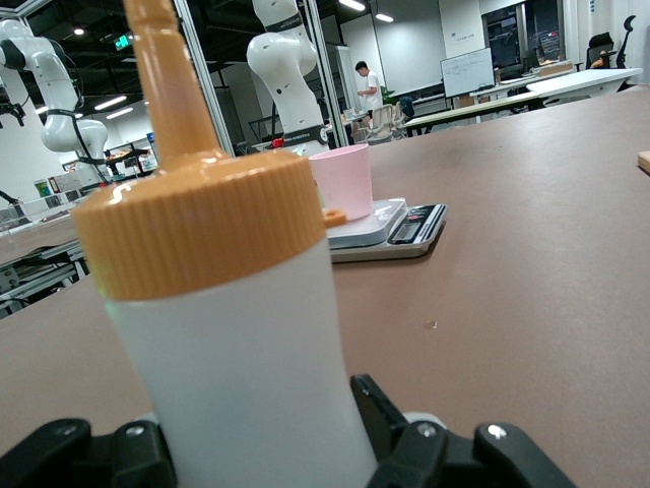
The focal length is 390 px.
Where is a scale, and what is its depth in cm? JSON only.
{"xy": [398, 231], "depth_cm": 46.3}
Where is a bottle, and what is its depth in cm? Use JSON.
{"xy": [221, 312], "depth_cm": 8.4}
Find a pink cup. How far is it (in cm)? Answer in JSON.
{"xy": [339, 170], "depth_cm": 45.7}
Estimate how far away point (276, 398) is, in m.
0.09
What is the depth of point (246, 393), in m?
0.09
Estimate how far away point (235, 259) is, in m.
0.08
